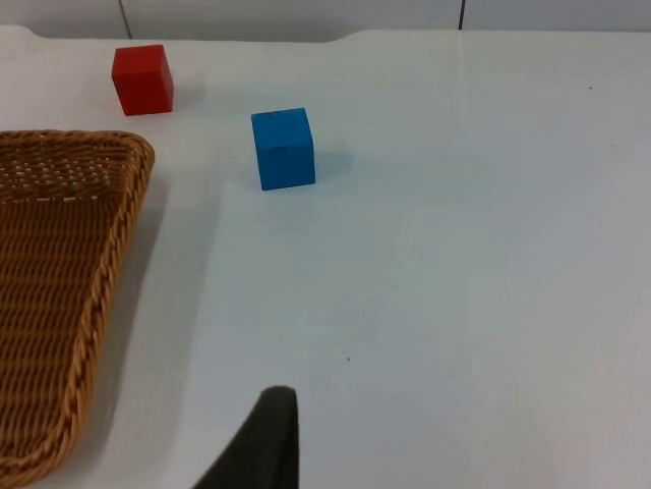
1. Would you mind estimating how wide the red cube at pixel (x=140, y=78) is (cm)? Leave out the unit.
5.8
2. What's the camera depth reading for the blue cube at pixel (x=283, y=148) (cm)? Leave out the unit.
52.5
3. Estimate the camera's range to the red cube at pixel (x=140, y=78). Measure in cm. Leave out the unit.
61.3
